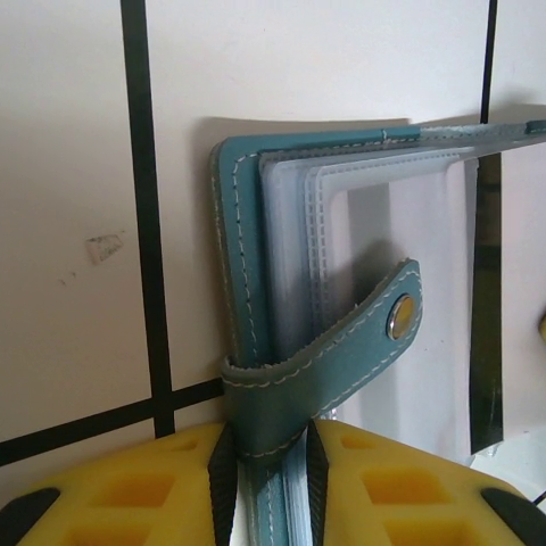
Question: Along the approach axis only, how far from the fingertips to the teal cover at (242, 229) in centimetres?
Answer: Depth-wise, along the approach, the teal cover at (242, 229) lies in front of the fingers by 0.6 centimeters.

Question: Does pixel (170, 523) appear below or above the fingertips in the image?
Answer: Pixel (170, 523) appears below the fingertips in the image.

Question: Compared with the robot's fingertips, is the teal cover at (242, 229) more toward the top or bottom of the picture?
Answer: The teal cover at (242, 229) is closer to the top edge than the robot's fingertips.

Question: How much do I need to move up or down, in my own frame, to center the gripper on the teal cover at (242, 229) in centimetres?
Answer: Relative to where the jaws point in the wrist view, the teal cover at (242, 229) is 4.4 centimeters up.

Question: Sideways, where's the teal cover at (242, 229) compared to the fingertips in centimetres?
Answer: The left/right gap between the gripper fingers and the teal cover at (242, 229) measures 0.5 centimeters left.

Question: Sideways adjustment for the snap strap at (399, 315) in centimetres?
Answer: The arm's lateral step to align the jaws with the snap strap at (399, 315) is 2.6 centimeters right.

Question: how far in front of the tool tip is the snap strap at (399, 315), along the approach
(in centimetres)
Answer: In the gripper's forward direction, the gap from the tips to the snap strap at (399, 315) measures 0.8 centimeters.

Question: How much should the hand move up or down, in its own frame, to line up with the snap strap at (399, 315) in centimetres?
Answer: Seen from the wrist camera, the snap strap at (399, 315) sits off the gripper axis vertically, at 2.5 centimeters up.

